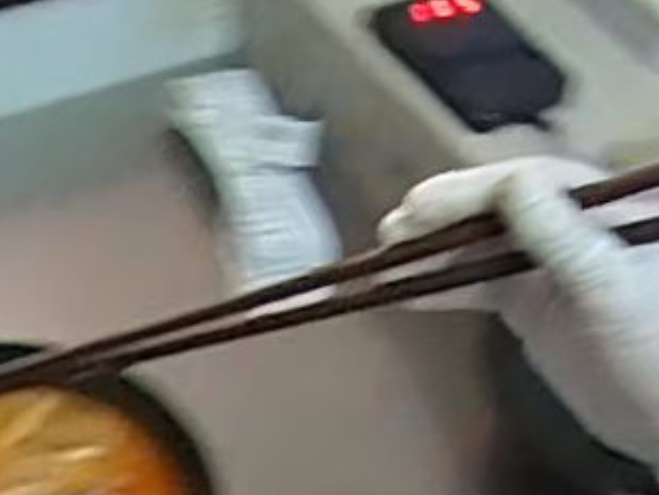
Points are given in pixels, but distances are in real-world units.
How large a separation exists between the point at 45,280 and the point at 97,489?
26.3cm

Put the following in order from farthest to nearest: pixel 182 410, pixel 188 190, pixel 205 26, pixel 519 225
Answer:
pixel 205 26 → pixel 188 190 → pixel 182 410 → pixel 519 225

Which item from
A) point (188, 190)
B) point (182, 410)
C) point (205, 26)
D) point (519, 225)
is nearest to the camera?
point (519, 225)

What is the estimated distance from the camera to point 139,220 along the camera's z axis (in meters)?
0.86

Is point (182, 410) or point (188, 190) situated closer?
point (182, 410)

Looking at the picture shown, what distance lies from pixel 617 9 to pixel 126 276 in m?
0.37

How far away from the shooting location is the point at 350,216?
0.89m

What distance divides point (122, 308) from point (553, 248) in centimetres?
50.9

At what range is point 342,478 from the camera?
2.285ft

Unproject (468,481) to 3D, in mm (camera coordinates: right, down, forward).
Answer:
(77, 130, 716)

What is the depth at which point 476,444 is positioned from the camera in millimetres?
705

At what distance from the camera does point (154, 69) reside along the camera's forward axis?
39.40 inches

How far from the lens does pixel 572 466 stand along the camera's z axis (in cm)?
72.5

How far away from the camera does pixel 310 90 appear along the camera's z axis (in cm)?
88.7

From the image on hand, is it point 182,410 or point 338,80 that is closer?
point 182,410

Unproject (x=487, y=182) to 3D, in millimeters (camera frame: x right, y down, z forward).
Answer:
(53, -22, 432)

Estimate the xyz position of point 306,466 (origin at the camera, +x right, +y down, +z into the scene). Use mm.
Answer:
(-12, 117, 687)

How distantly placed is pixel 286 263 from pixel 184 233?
70 mm

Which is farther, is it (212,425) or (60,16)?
(60,16)

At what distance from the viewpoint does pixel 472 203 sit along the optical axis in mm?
433

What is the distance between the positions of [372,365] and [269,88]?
28.1cm

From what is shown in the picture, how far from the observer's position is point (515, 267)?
441 millimetres

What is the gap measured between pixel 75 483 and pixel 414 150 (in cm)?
37.4
